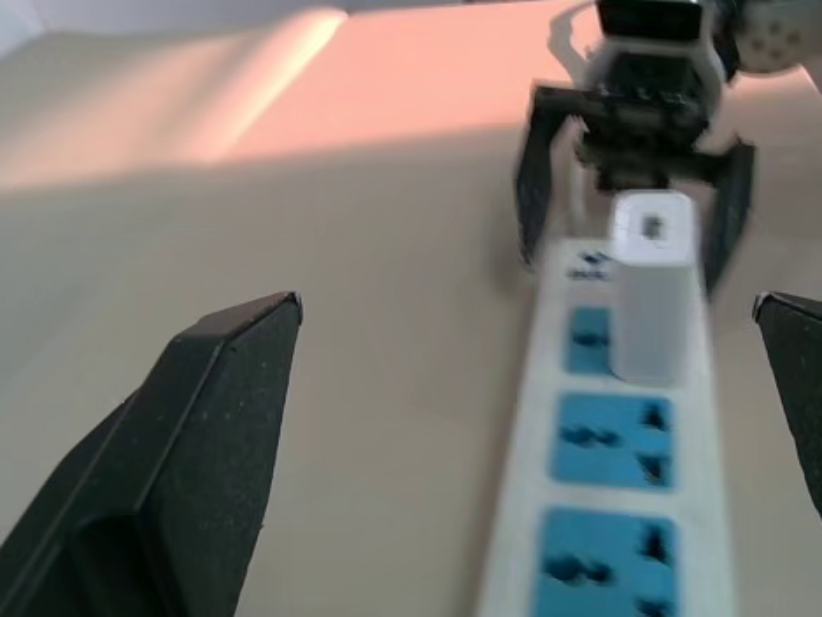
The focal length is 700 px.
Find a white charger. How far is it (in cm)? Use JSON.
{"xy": [654, 232], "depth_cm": 22.1}
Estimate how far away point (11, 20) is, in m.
0.81
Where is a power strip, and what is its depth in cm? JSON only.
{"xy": [607, 570], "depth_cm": 18.5}
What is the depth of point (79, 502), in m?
0.06
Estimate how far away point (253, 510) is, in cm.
8.2
